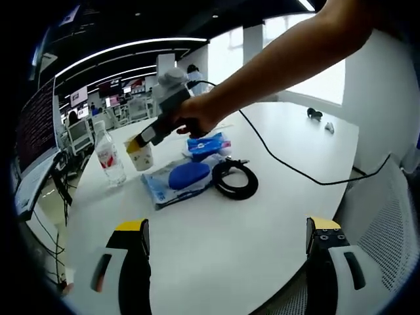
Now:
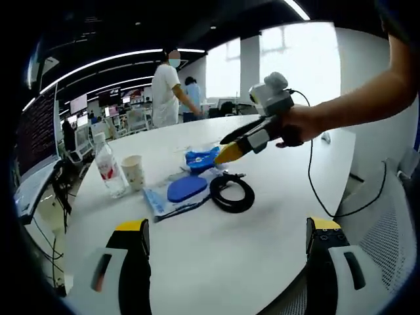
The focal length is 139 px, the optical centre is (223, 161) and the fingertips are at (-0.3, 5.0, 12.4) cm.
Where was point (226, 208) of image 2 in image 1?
[229, 194]
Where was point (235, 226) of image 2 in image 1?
[238, 214]
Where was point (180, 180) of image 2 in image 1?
[182, 167]
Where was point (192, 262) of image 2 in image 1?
[194, 252]
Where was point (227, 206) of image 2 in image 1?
[230, 193]
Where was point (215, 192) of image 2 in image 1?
[217, 179]
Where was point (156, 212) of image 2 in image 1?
[157, 200]
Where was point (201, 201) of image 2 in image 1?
[204, 187]
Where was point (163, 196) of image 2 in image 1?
[164, 183]
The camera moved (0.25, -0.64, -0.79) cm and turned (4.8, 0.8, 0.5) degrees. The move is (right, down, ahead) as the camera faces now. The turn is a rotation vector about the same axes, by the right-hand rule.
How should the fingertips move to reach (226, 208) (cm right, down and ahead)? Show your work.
In image 1: (229, 194)
Lens distortion: small
Corrected for the turn = (229, 194) rotated by (-4.8, -0.8, -0.5) degrees = (228, 207)
Shift in x = 228 - 226 = 2 px, too small to triangulate
Depth ≈ 27.9 cm
Right of the camera ≈ 0.6 cm
Down from the camera ≈ 9.7 cm
Offset = (right, down, depth) - fingertips = (0.6, 9.7, 27.9) - (-0.3, 5.0, 12.4) = (0.9, 4.7, 15.5) cm
Between the fingers? no
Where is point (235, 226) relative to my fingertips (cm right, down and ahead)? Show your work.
In image 1: (238, 214)
Lens distortion: small
Corrected for the turn = (238, 214) rotated by (-4.8, -0.8, -0.5) degrees = (237, 228)
Shift in x = 237 - 235 = 2 px, too small to triangulate
Depth ≈ 24.2 cm
Right of the camera ≈ 2.4 cm
Down from the camera ≈ 12.3 cm
Offset = (right, down, depth) - fingertips = (2.4, 12.3, 24.2) - (-0.3, 5.0, 12.4) = (2.7, 7.3, 11.8) cm
Between the fingers? no
